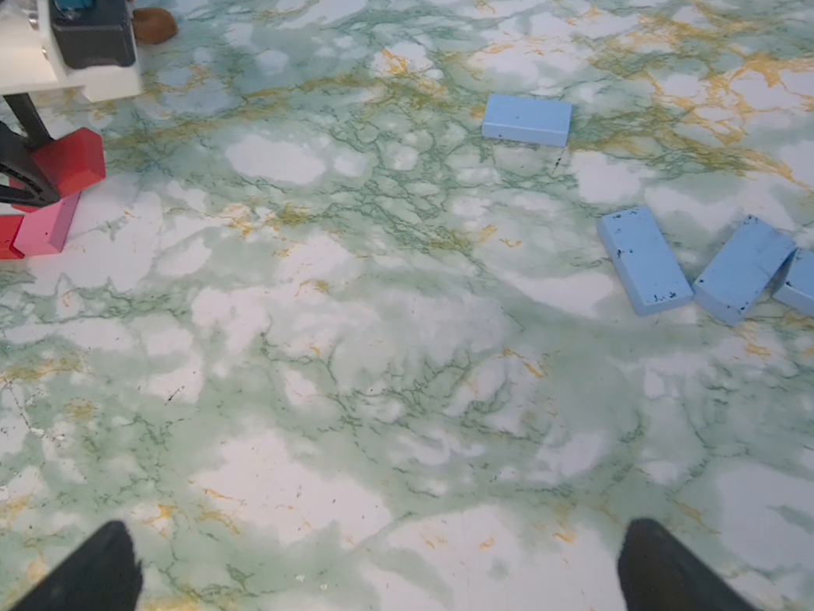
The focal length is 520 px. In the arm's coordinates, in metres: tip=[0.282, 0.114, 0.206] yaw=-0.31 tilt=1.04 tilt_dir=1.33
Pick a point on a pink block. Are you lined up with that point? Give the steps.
Pink block: pixel (43, 228)
Going straight down, the gripper lands at: (410, 589)
Gap right in the picture ≈ -0.263 m
Gap up in the picture ≈ 0.210 m
Picture right, in the arm's axes = (cos(yaw), sin(yaw)) = (cos(-0.31), sin(-0.31)) = (0.952, -0.305)
Picture up, in the arm's axes = (-sin(yaw), cos(yaw)) = (0.305, 0.952)
Move = gap right · picture right + gap up · picture up = -0.263 · (0.952, -0.305) + 0.210 · (0.305, 0.952) = (-0.186, 0.280) m
New position = tip + move = (0.282, 0.114) + (-0.186, 0.280) = (0.096, 0.394) m
Length of the move = √((-0.186)² + 0.280²) = 0.336 m
Lined up (within 0.02 m)? 0.336 ≥ 0.02, so no
